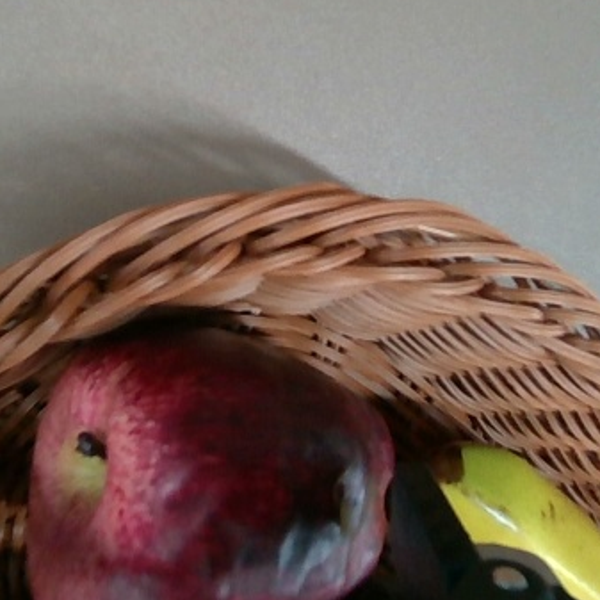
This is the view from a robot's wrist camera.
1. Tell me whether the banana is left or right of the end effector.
Right.
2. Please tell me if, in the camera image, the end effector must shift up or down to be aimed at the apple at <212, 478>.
Up.
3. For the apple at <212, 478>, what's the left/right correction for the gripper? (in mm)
Right by 7 millimetres.
